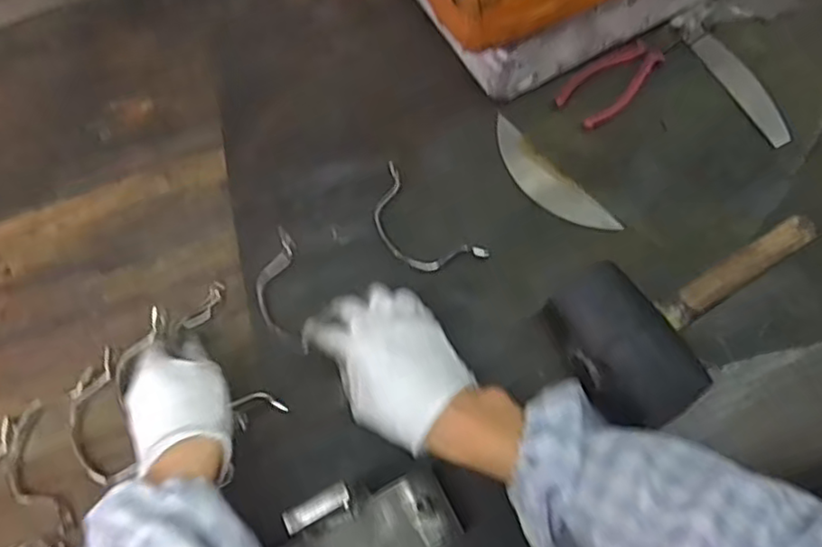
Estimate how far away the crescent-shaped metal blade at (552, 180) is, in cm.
58.6
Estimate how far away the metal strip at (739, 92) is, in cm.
61.2
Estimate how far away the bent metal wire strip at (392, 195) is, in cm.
56.9
